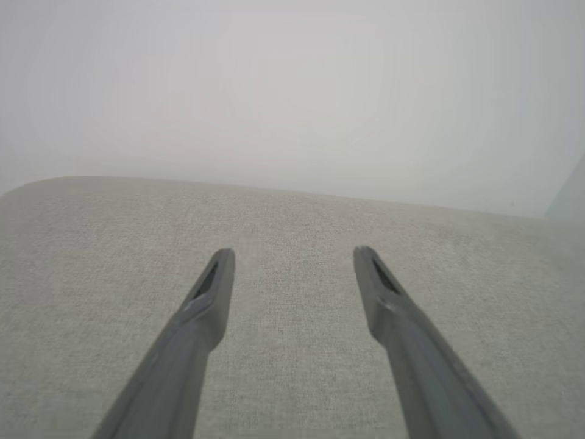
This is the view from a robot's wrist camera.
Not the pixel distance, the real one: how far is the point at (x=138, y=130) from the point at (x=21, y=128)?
21 cm.
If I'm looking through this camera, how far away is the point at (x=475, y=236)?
39 cm.
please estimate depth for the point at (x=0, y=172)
57 cm.
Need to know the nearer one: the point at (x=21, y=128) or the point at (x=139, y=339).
The point at (x=139, y=339).
